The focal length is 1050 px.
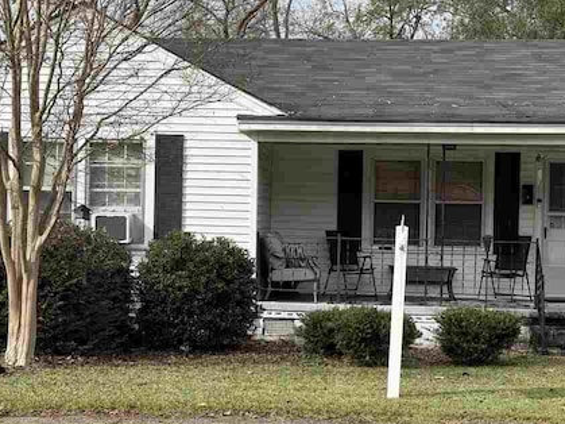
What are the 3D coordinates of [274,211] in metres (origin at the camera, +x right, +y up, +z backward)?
(-0.13, 0.01, -16.32)

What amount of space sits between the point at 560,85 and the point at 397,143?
3147 millimetres

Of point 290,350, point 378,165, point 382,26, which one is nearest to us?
point 290,350

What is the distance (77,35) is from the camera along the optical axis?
13607mm

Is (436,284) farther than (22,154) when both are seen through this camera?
Yes

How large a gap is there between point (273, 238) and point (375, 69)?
3.49 meters

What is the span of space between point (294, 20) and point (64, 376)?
2943 cm

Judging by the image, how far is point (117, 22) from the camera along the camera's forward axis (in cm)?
1162

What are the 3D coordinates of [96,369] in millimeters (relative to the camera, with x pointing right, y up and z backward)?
(-2058, -1738, -11540)

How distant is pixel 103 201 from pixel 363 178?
3964 mm

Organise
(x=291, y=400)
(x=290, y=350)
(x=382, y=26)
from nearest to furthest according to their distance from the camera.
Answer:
1. (x=291, y=400)
2. (x=290, y=350)
3. (x=382, y=26)

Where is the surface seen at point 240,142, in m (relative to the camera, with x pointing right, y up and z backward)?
(-0.59, 0.98, -14.87)

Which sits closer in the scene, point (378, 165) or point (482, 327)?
point (482, 327)

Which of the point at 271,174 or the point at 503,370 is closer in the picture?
the point at 503,370

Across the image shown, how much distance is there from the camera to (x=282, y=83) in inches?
635

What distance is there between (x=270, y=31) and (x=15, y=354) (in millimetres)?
26586

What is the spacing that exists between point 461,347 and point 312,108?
439 cm

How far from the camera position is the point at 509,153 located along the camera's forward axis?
15759 mm

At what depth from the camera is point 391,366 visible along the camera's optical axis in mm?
9564

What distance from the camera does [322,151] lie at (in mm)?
16162

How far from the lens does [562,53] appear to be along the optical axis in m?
17.3

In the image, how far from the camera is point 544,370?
38.4 feet

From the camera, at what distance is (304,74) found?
1654 centimetres
